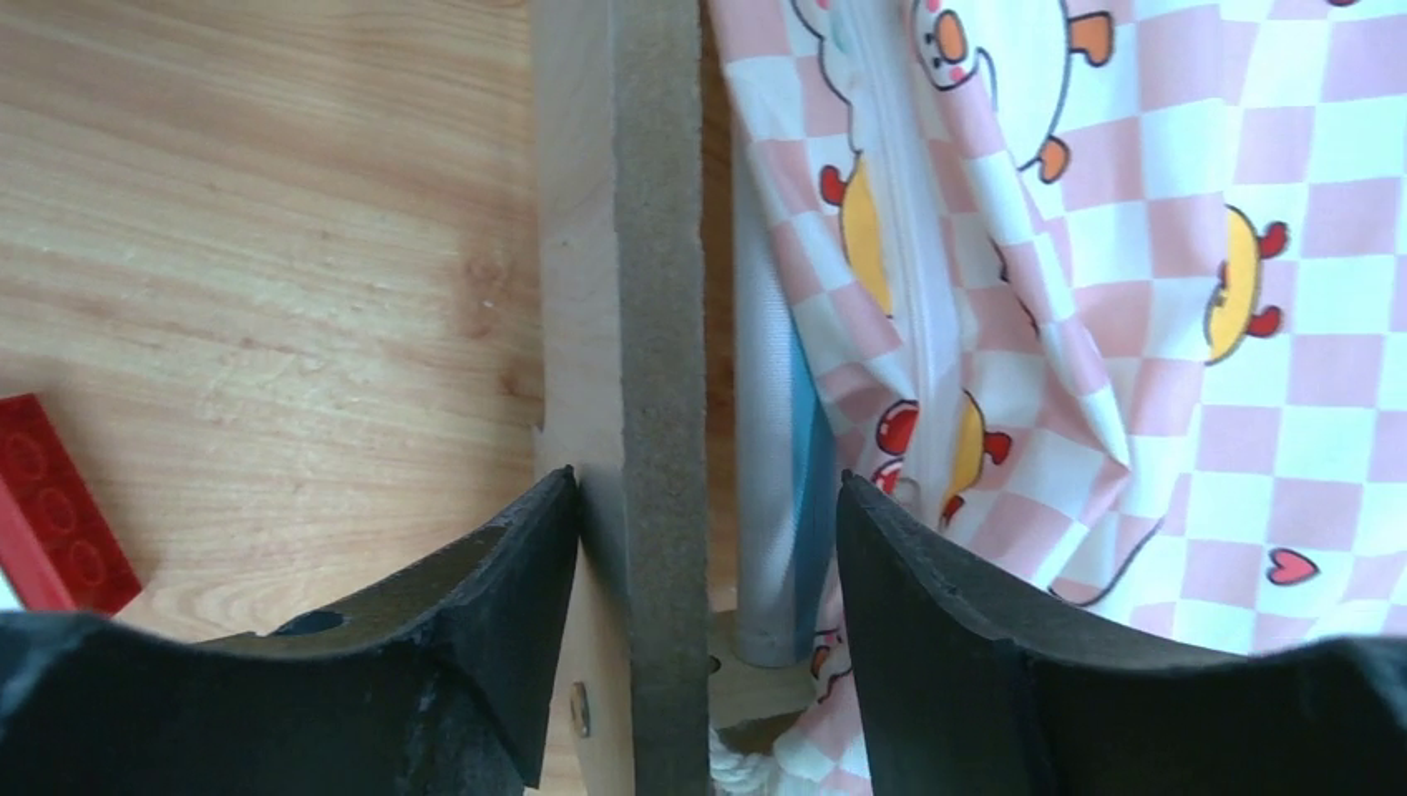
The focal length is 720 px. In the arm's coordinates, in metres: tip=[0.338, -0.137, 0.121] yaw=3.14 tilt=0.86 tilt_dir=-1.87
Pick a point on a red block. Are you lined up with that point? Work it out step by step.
Red block: pixel (52, 516)
Going straight down, the gripper lands at: (607, 430)
Gap right in the picture: about -0.151 m
Gap up in the picture: about -0.017 m
Picture right, in the arm's axes = (cos(yaw), sin(yaw)) = (cos(3.14), sin(3.14)) = (-1.000, 0.002)
Picture up, in the arm's axes = (-sin(yaw), cos(yaw)) = (-0.002, -1.000)
Move = gap right * picture right + gap up * picture up = -0.151 * (-1.000, 0.002) + (-0.017) * (-0.002, -1.000) = (0.151, 0.017) m
Goal = tip + move = (0.338, -0.137) + (0.151, 0.017) = (0.489, -0.120) m
Distance to move = sqrt(0.151^2 + 0.017^2) = 0.152 m
Lined up (within 0.02 m)? 0.152 >= 0.02, so no
